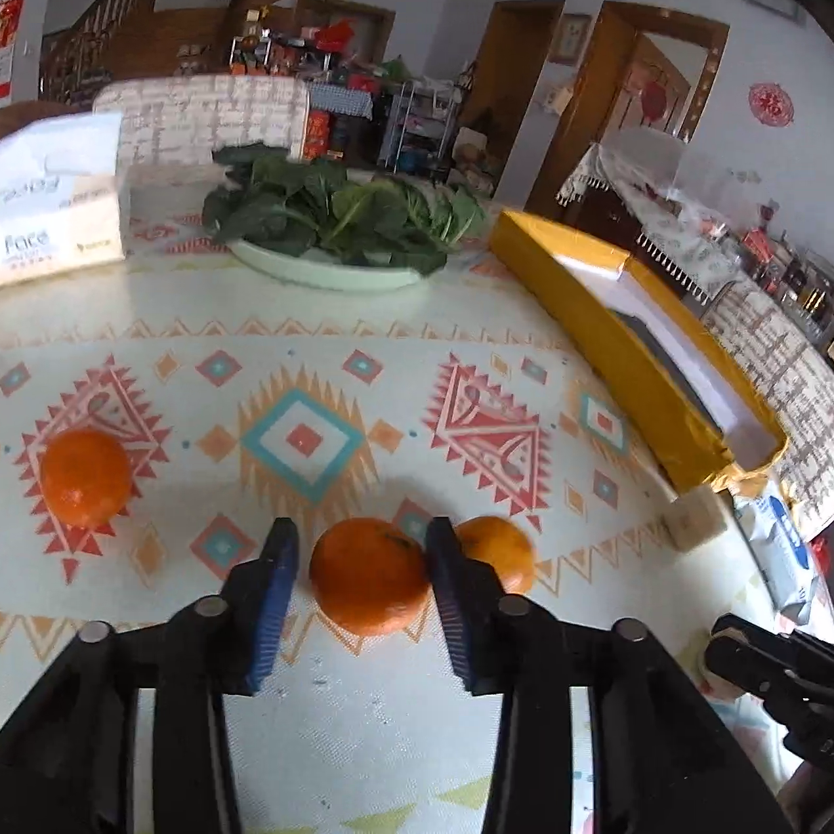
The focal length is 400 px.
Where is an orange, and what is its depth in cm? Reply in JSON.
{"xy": [369, 577], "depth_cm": 10.3}
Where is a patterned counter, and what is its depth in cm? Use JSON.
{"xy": [299, 310], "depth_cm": 22.6}
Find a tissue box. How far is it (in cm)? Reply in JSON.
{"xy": [37, 244], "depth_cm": 17.8}
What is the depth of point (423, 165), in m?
3.123
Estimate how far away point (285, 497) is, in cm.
14.7
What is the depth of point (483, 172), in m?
2.706
